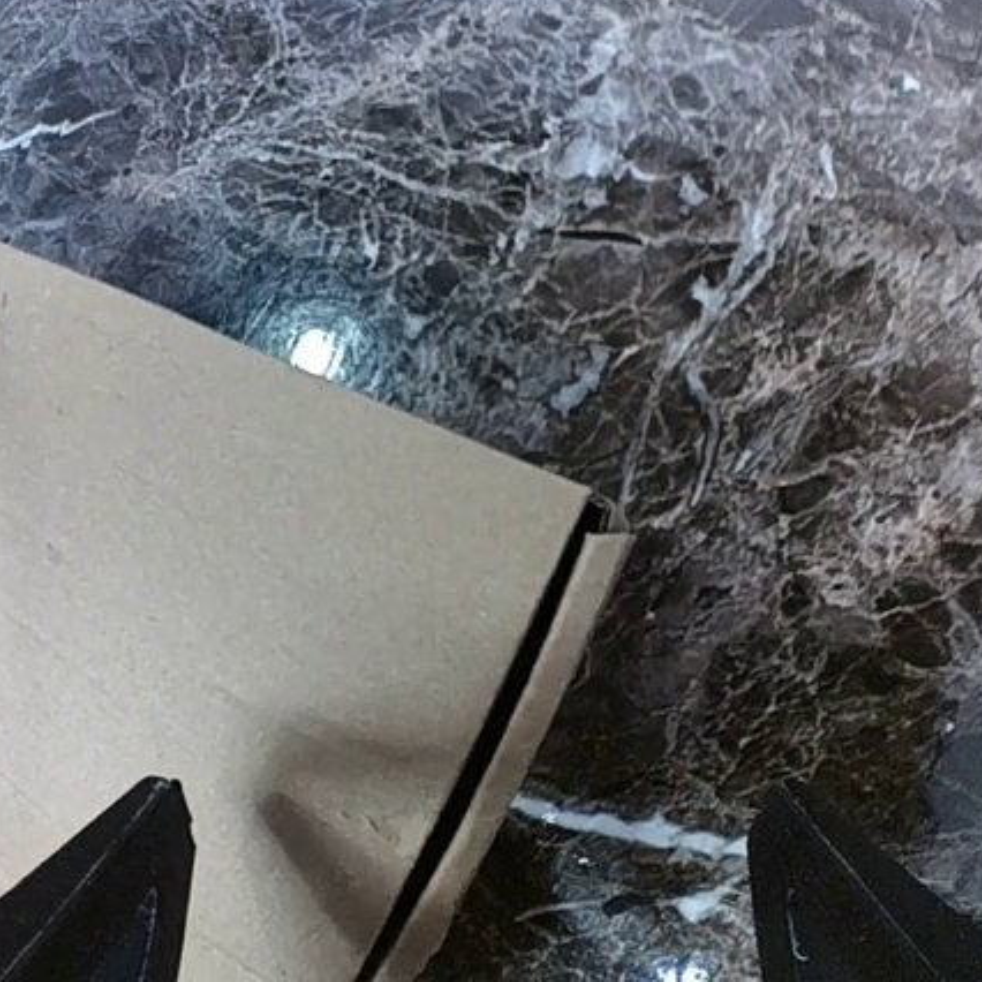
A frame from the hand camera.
(1) Is the gripper going to be short of the cardboard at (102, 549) even after moving 5 cm in the direction it points? (Y/N)
Solution: N
(2) what correction lines the end effector up with the cardboard? horizontal and vertical
A rough figure will do.
Solution: Move 6 cm left and 2 cm up to align with the cardboard.
